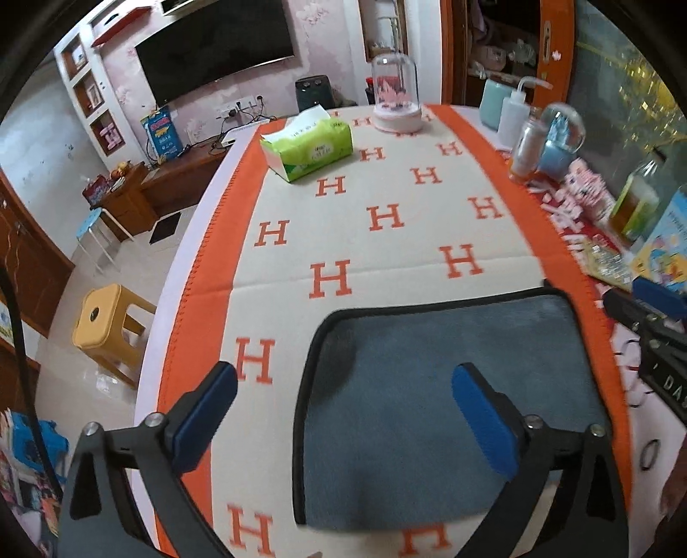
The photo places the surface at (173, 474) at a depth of 0.05 metres.
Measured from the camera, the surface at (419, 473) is 0.16 metres away.
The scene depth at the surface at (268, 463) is 0.19 metres.
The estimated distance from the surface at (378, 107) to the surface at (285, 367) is 0.53 metres.
